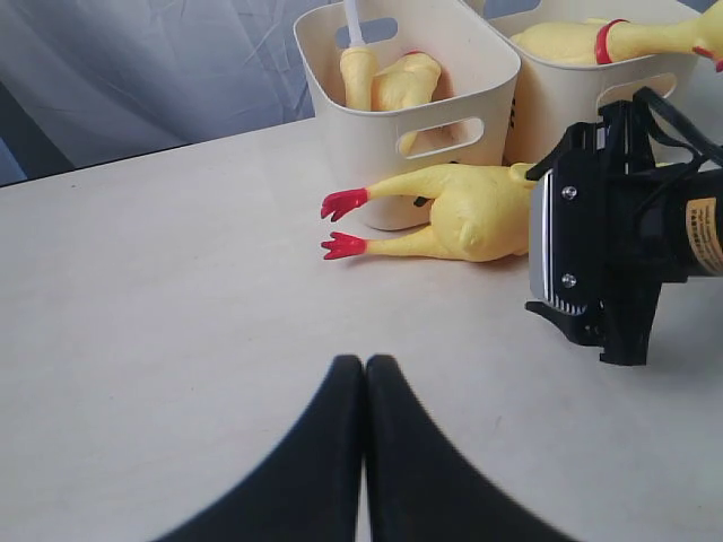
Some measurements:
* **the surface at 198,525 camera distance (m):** 0.060
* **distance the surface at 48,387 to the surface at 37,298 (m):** 0.114
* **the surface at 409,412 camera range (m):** 0.091
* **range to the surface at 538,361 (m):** 0.435
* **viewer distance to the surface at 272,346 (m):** 0.471
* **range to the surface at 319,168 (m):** 0.647
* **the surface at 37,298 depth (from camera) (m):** 0.541
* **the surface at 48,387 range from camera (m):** 0.464
